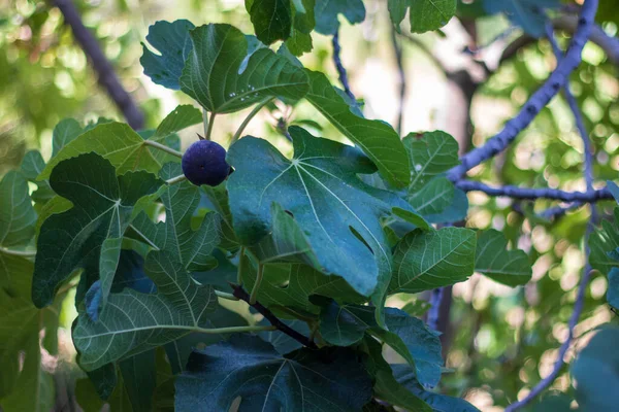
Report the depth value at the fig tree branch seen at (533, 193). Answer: 121.1 centimetres
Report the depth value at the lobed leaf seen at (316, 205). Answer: 75.6 centimetres
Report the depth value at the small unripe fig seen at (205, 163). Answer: 76.5 centimetres
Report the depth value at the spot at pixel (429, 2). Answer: 85.1 centimetres
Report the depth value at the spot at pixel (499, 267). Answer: 95.7 centimetres
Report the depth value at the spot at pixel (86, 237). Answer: 81.3 centimetres
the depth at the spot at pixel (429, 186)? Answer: 94.5 centimetres
